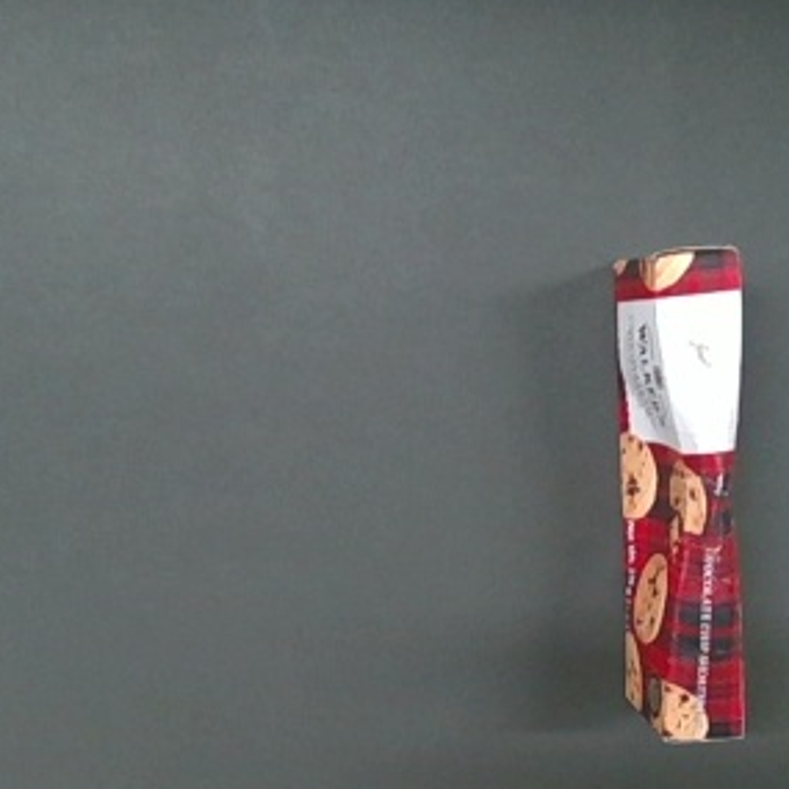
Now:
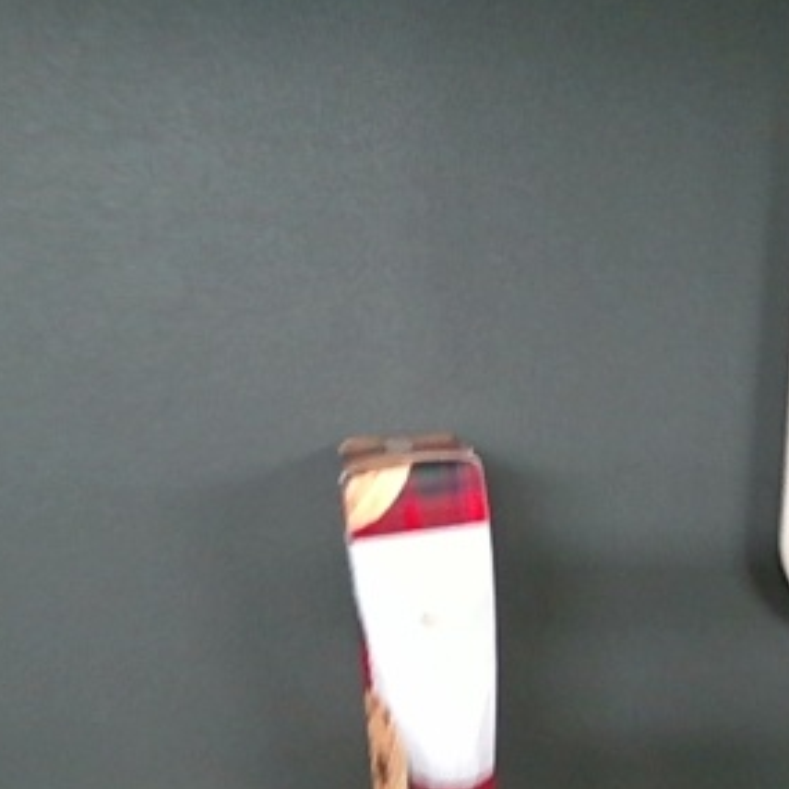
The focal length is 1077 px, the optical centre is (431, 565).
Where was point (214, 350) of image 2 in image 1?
[533, 198]
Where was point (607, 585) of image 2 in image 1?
[788, 366]
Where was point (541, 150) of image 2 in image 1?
[758, 67]
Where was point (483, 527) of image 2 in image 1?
[738, 293]
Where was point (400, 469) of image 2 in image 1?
[687, 254]
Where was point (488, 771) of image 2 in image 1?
[732, 448]
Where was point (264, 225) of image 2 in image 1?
[572, 115]
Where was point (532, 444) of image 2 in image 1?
[742, 267]
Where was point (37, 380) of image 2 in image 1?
[414, 217]
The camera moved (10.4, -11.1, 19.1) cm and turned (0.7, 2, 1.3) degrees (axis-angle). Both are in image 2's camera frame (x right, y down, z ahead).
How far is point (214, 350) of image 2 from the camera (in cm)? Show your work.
Same point in image 1: (533, 198)
Lens distortion: small
Without the rotation = (533, 198) rotated by (-0.7, -2, -1.3) degrees = (487, 212)
Parallax in x = 487 − 214 = 273 px
Pixels from centre = 487 − 431 = 56 px
Depth = (focal length × move right − pixels from centre × move ahead) / parallax = (1077 × 10.4 − 56 × 19.1) / 273 = (11200.8 − 1069.6) / 273 = 10131.2 / 273 = 37.1 cm
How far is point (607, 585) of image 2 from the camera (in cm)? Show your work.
Same point in image 1: (788, 366)
Lens distortion: small
Without the rotation = (788, 366) rotated by (-0.7, -2, -1.3) degrees = (742, 374)
Parallax in y = 374 − 585 = -211 px
Pixels from centre = 374 − 565 = -191 px
Depth = (focal length × move down − pixels from centre × move ahead) / parallax = (1077 × (-11.1) − (-191) × 19.1) / (-211) = (-11954.7 − (-3648.1)) / (-211) = -8306.6 / (-211) = 39.4 cm
